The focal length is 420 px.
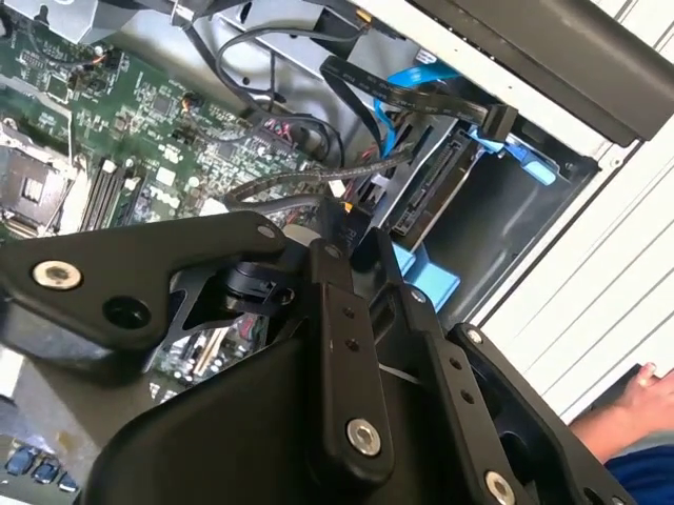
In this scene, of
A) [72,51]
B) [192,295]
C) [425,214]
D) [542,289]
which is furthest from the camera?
[542,289]

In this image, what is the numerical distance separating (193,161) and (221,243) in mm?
264

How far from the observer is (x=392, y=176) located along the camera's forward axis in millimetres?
254

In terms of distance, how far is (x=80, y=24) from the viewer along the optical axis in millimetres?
227

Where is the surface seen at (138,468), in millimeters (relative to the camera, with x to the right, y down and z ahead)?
(-26, 29, 54)

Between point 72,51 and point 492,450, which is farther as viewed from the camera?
point 72,51

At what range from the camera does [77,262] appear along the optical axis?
0.073 meters

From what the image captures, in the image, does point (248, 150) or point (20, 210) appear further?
point (20, 210)

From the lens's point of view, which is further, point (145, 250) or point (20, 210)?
point (20, 210)

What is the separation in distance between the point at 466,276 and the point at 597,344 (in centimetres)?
27.3

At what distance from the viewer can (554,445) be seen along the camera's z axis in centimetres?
9.0

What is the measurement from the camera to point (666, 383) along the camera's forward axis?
58.8cm

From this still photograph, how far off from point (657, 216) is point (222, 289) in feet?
1.358

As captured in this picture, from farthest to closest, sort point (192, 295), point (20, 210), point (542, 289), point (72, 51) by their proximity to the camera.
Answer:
point (542, 289) > point (20, 210) > point (72, 51) > point (192, 295)

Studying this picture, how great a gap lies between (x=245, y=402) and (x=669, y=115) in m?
0.207

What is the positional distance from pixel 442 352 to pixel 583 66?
144 mm

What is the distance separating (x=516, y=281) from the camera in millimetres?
218

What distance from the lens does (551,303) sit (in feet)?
1.356

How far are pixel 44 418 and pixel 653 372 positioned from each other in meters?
0.742

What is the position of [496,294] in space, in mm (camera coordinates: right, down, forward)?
(85, 23, 219)

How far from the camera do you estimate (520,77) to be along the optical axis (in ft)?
0.564

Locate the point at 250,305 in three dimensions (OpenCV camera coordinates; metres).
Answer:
(-0.023, 0.015, 0.111)

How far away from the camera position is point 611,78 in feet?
0.562
